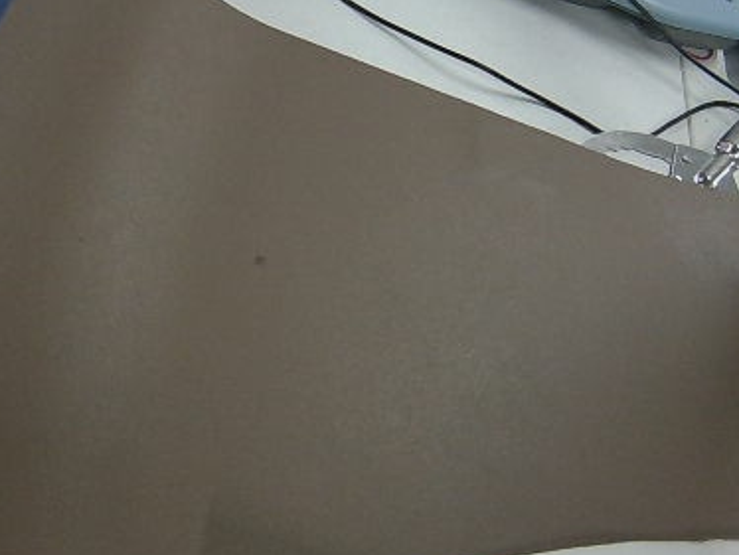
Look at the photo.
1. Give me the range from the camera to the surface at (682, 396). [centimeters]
36.5
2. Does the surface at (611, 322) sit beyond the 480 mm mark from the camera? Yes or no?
No
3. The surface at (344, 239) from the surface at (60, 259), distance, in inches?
4.1
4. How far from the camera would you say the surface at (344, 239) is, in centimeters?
34.0
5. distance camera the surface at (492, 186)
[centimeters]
38.4
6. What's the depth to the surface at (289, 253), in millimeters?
326
